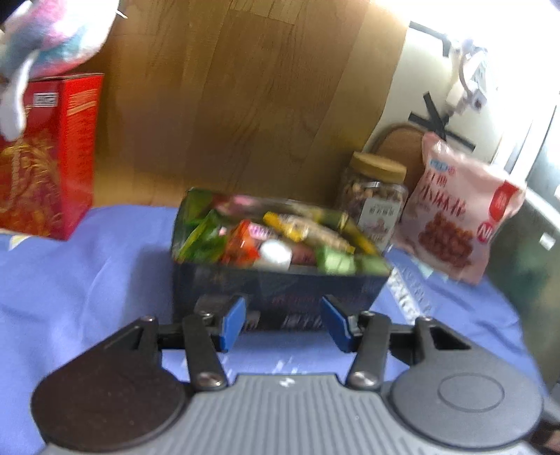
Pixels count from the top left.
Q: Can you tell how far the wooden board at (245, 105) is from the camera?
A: Somewhere near 31.6 centimetres.
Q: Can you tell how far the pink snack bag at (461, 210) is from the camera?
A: Somewhere near 36.8 centimetres.
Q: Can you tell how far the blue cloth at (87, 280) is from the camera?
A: Somewhere near 20.0 centimetres.
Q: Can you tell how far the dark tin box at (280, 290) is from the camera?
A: Somewhere near 20.4 centimetres.
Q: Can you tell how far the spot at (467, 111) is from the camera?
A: Somewhere near 39.0 centimetres.
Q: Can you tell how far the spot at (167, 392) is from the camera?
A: Somewhere near 4.7 centimetres.
